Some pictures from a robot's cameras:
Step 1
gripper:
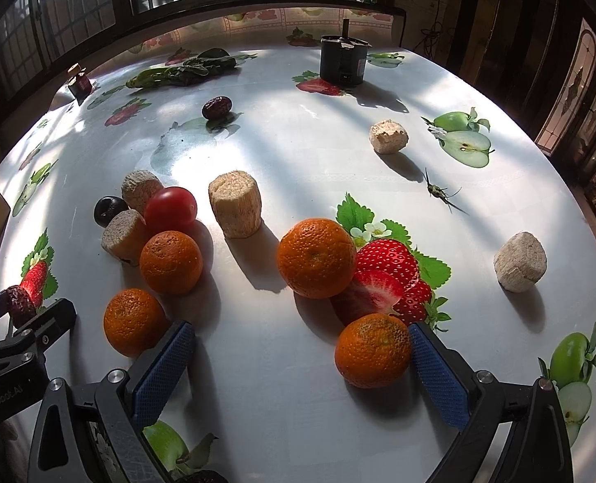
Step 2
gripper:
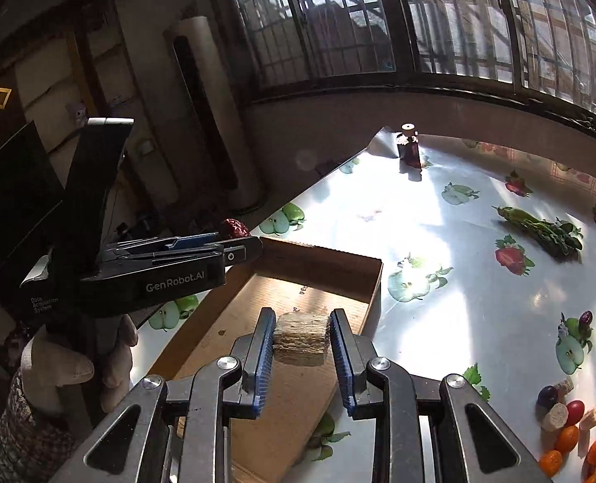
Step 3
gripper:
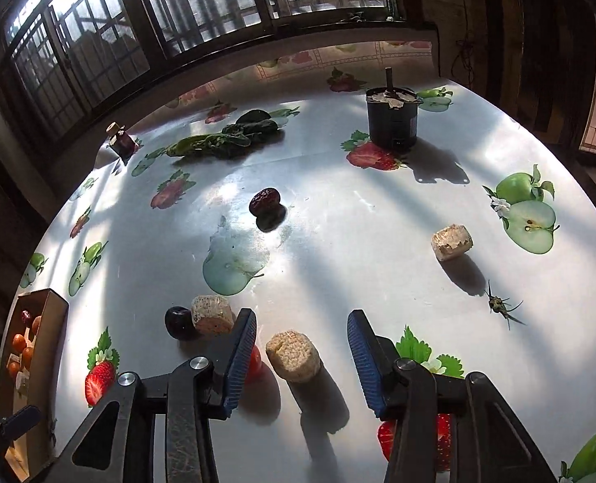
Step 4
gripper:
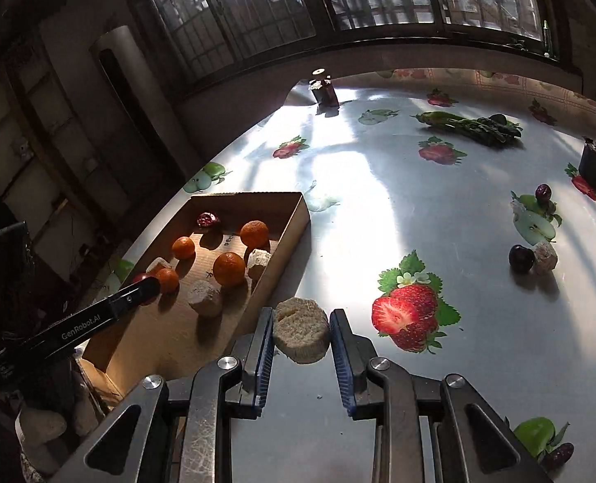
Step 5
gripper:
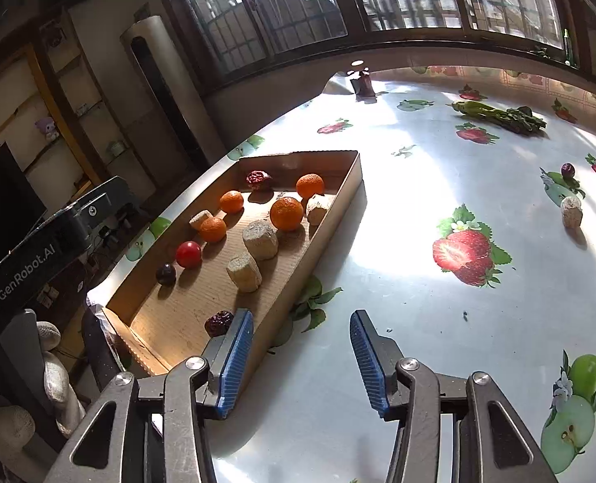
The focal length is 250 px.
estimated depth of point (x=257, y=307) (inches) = 8.3
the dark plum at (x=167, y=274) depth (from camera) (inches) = 10.4
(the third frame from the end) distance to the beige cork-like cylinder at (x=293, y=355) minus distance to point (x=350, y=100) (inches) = -10.0
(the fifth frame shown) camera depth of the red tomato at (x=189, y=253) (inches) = 10.5
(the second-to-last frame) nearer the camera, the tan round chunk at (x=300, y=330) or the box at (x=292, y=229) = tan round chunk
